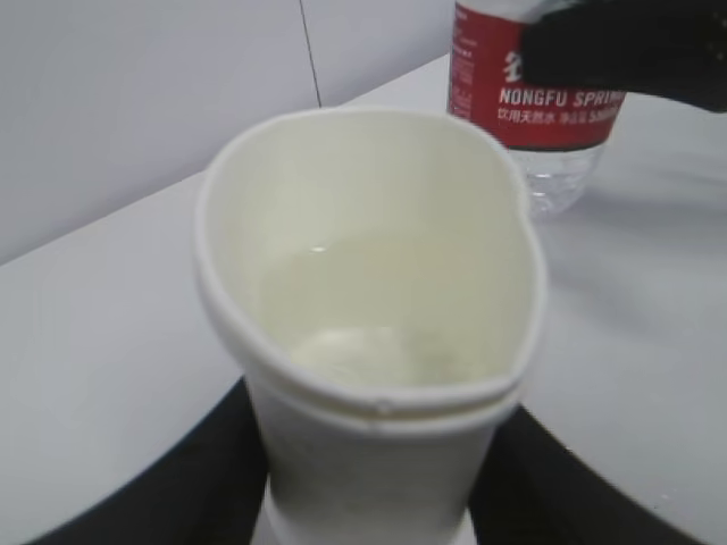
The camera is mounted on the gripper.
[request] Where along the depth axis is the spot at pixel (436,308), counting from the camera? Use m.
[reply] ~0.146 m
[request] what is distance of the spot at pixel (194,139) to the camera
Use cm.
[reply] ~45.0 cm
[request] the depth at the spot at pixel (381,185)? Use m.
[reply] ~0.126 m
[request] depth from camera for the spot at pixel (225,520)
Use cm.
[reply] ~8.6 cm
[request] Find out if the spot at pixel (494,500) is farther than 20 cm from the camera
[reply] no
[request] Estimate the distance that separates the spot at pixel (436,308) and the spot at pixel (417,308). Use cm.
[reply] ~0.6 cm
